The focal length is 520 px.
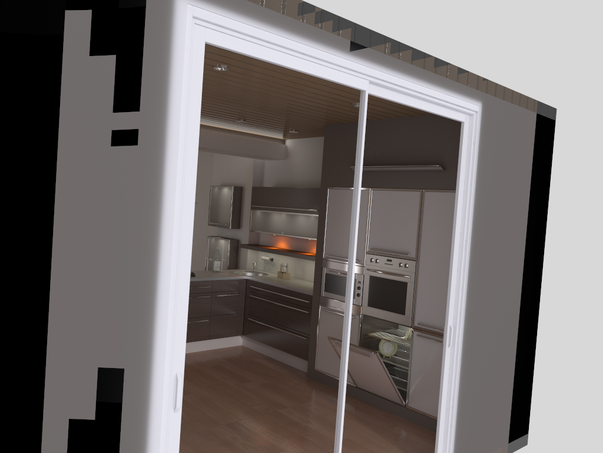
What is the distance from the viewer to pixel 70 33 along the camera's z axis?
6.00ft

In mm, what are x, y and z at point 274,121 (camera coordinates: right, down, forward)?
(-283, -1109, 5511)

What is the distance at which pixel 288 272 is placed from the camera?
684 cm

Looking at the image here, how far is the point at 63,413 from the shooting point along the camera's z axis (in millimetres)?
1910

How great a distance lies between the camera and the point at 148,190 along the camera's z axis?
206 cm

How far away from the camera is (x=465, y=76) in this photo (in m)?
3.48

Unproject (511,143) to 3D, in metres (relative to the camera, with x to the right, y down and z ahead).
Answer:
(1.59, -0.63, 3.96)

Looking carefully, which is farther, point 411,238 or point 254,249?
point 254,249

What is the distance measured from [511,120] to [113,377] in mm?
3299

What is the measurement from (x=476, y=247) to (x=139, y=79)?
2.64m

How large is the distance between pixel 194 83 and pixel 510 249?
2.92 metres

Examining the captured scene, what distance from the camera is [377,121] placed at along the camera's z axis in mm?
4996

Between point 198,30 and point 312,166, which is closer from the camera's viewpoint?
point 198,30

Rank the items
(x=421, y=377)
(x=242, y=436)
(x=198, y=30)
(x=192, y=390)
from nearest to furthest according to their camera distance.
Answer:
(x=198, y=30) → (x=242, y=436) → (x=421, y=377) → (x=192, y=390)

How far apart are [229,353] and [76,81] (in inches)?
193

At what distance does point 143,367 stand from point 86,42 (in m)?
1.26

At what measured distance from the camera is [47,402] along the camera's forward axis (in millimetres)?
1870

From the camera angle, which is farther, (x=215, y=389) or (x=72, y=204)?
(x=215, y=389)

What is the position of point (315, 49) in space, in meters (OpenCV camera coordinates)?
(0.07, -0.88, 2.60)

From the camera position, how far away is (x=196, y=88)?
2202 millimetres

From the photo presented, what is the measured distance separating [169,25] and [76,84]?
18.0 inches

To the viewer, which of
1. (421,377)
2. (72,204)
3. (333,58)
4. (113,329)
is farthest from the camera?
(421,377)

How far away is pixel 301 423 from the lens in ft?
14.4
